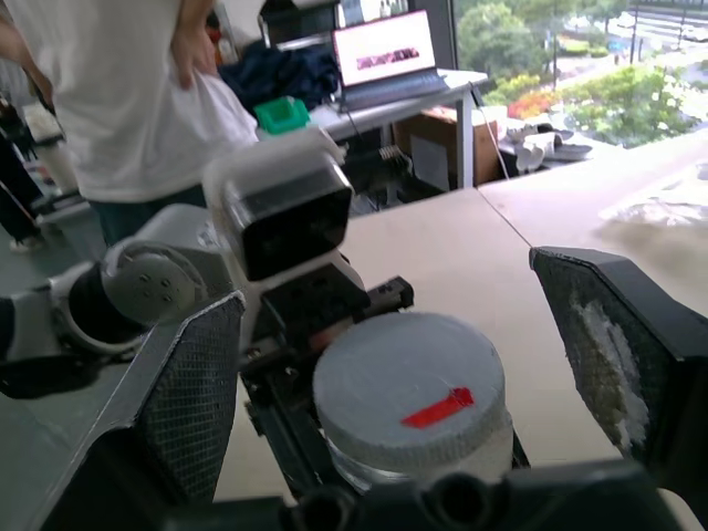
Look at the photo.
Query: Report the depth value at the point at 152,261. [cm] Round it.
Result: The point at 152,261 sits about 23 centimetres away.
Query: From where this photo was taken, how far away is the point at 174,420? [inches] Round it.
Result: Approximately 3 inches.
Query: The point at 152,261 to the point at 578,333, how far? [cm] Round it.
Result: Straight line: 21 centimetres.
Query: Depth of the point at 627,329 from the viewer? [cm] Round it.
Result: It's roughly 7 centimetres from the lens.
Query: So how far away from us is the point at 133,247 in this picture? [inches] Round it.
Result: I'd say 9 inches.
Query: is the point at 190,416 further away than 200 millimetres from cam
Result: no
